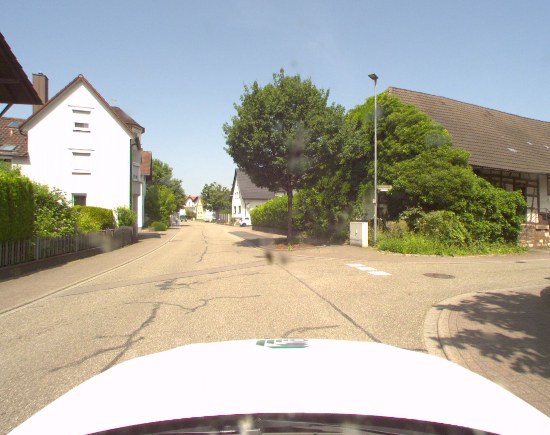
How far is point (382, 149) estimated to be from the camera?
667 inches

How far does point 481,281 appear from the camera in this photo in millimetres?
7867

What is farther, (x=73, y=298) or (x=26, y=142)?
(x=26, y=142)

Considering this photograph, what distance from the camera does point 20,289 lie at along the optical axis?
7.06 m

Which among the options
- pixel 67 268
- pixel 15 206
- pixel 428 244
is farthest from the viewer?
pixel 428 244

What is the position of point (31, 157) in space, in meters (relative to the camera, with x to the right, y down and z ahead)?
(-13.97, -3.43, 18.66)

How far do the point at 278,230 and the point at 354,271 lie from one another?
20.0 meters

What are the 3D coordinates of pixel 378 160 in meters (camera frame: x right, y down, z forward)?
(5.63, -3.04, 17.39)

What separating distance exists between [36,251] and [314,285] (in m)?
8.20

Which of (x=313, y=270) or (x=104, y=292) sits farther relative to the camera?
(x=313, y=270)

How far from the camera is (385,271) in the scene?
900 cm

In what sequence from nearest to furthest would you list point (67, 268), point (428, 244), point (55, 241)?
point (67, 268) → point (55, 241) → point (428, 244)

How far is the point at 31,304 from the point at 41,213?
5.97 meters

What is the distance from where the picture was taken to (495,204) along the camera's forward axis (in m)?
14.5

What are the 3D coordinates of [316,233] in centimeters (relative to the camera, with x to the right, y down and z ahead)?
(276, 105, 2149)

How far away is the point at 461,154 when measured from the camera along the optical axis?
1367cm

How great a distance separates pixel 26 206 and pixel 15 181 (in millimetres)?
728

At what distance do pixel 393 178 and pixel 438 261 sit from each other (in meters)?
5.34

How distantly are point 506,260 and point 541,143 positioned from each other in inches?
525

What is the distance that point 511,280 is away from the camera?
8108 mm

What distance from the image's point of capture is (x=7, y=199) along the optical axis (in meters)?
8.15

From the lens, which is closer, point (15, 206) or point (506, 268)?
point (15, 206)

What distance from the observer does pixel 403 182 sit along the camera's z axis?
14196mm
